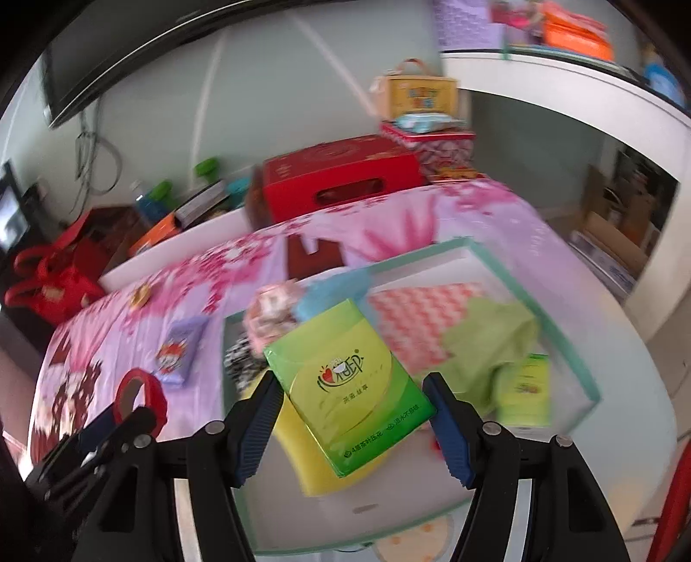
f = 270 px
### Measure the width of the green tissue pack at (x=349, y=389) from the image. (in cm) Digits only.
4

### How far would I have to move to get from the blue cloth at (x=324, y=293) to the green cloth at (x=495, y=338) in a straight line? (in cm) Digits only.
12

### If I'm looking through this camera, how far away is the green cloth at (x=495, y=338)? (in cm) Digits only.
17

### From this vantage point, how far off is the blue cloth at (x=324, y=293)? (in cm) Digits only.
17

### Along the viewing direction, how far away is the green tissue pack at (x=349, y=389)? (in cm) Digits only.
10

